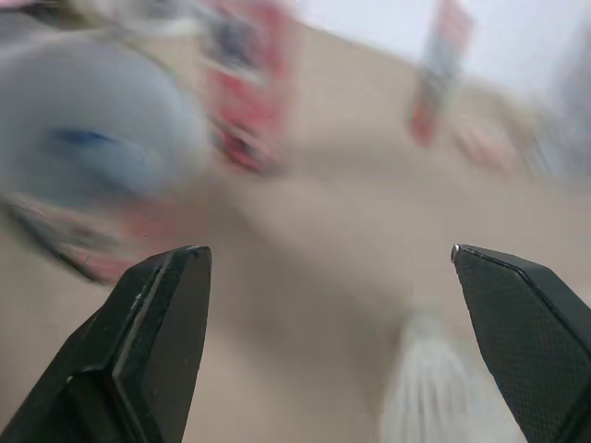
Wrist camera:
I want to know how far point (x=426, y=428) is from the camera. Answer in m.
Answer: It's 0.184 m away.
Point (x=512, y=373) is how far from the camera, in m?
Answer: 0.075 m from the camera.
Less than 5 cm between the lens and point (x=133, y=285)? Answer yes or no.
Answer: No.
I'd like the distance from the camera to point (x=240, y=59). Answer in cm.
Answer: About 27.9 cm.
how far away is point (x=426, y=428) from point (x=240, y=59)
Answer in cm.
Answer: They're about 27.5 cm apart.
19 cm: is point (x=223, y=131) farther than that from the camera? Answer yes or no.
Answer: Yes.
